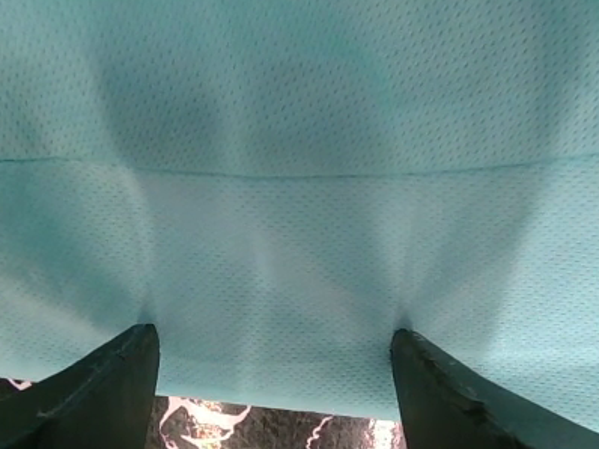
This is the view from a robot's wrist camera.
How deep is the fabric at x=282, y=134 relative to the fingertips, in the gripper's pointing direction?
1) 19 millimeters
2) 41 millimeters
1) 19 millimeters

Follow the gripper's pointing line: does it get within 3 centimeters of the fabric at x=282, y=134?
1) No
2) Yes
1) No

